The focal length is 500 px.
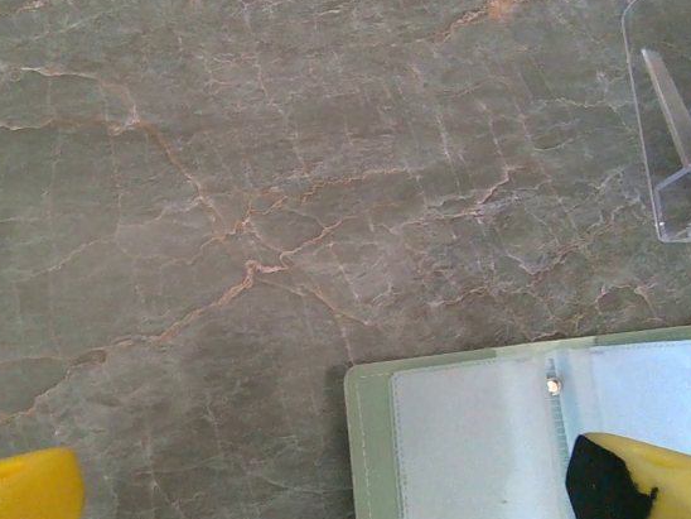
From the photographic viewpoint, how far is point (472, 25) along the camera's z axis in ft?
0.68

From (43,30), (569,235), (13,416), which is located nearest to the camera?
(13,416)

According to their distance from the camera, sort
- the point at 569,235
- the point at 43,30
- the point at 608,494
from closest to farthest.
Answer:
the point at 608,494, the point at 43,30, the point at 569,235

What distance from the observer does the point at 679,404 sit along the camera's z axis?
0.607ft

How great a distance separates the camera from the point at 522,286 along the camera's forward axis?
19.0 cm

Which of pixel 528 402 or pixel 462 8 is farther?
pixel 462 8

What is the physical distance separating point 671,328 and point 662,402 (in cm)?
3.2

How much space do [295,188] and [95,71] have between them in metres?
0.08

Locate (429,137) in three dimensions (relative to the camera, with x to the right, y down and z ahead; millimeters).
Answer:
(32, -47, 194)

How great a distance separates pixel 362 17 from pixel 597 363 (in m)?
0.16

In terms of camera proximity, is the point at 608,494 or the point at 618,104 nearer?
the point at 608,494

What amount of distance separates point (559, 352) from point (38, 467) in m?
0.17

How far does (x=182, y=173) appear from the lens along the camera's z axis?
170mm

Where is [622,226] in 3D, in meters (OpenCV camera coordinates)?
(0.111, -0.013, 0.205)

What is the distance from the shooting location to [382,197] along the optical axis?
185 mm

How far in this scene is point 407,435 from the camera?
0.16 meters

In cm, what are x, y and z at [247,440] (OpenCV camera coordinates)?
(-3.2, 5.9, 15.8)

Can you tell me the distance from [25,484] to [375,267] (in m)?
0.13

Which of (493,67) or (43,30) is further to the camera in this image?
(493,67)

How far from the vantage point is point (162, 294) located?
6.34 inches

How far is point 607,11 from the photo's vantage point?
22.4cm

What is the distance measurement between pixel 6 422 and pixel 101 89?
0.11m

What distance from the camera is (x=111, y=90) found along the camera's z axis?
0.559ft
